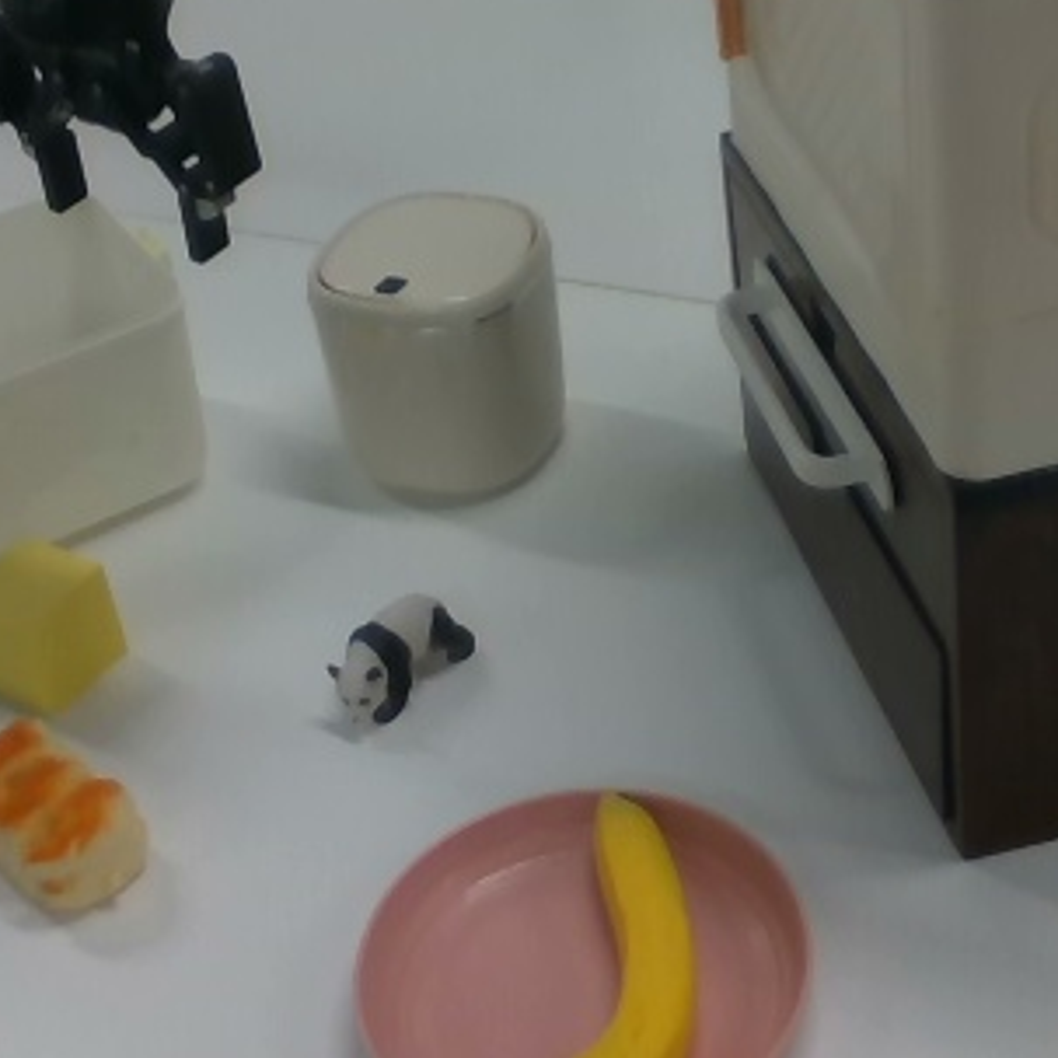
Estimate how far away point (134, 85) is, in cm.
93.6
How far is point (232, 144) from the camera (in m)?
0.95
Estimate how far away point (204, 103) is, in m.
0.92
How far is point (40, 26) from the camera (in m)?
0.91
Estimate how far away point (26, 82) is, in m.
1.01
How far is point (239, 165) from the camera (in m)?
0.95
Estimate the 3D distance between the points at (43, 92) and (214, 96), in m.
0.10
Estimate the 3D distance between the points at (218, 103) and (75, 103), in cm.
8.2
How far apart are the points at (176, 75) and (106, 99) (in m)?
0.04
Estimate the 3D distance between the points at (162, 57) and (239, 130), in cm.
4.7
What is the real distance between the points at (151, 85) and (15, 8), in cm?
6.6
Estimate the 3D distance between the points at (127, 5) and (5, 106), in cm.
12.2
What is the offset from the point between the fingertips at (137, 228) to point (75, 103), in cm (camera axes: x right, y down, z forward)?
-2.1, -5.4, -4.5
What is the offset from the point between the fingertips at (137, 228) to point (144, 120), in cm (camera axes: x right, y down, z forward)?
1.4, -4.4, -6.0
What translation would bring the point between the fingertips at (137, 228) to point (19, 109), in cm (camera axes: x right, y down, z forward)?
-5.5, -5.6, -0.6
